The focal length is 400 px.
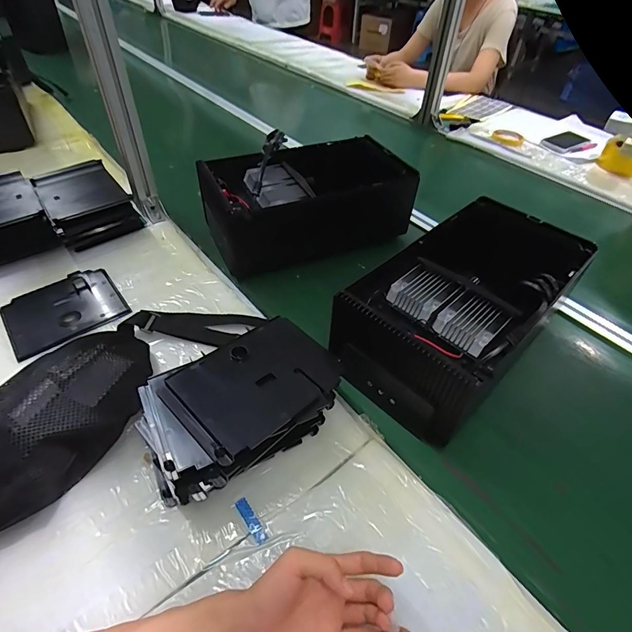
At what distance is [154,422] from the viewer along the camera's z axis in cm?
41.2

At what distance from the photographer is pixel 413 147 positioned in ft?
4.059

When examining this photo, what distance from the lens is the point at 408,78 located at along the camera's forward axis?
1.375 m

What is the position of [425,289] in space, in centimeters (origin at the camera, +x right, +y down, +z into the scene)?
(14.5, -3.5, 52.3)

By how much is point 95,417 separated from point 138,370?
0.072 metres

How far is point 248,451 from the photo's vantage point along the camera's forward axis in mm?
376

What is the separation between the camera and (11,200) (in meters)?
0.664

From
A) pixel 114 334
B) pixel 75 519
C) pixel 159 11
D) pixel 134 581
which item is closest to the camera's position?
pixel 134 581

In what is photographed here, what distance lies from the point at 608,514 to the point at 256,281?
64.3cm

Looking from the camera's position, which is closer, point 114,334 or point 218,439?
point 218,439

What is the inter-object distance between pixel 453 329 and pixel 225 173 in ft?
1.680

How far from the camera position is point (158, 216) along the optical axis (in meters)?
0.810

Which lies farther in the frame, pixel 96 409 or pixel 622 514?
pixel 622 514

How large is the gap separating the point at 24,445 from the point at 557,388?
27.05 inches

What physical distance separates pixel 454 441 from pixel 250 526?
1.036 feet

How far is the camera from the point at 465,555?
395 millimetres

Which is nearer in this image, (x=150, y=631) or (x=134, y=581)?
(x=150, y=631)

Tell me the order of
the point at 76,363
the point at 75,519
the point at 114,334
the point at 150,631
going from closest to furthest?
the point at 150,631
the point at 75,519
the point at 76,363
the point at 114,334

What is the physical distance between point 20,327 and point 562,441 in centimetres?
83.3

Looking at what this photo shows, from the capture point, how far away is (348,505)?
419 mm

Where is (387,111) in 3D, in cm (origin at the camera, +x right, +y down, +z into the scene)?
(24.2, -69.5, 134.8)

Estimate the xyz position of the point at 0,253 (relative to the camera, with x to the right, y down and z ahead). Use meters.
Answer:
(-0.510, -0.101, 0.640)

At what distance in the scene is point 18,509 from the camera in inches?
15.03
